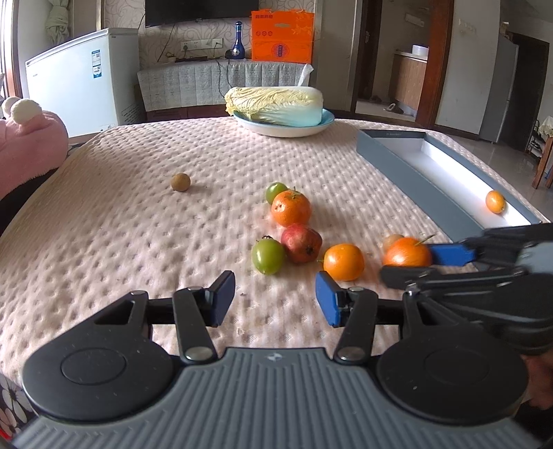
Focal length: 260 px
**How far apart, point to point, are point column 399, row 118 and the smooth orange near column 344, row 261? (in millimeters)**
2889 millimeters.

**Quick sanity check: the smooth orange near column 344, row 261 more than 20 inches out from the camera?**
Nope.

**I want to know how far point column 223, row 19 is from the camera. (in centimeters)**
157.5 centimeters.

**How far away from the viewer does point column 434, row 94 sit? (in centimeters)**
207.3 centimeters.

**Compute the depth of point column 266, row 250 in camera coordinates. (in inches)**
8.0 inches.

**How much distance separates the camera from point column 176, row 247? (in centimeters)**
23.1 centimeters.

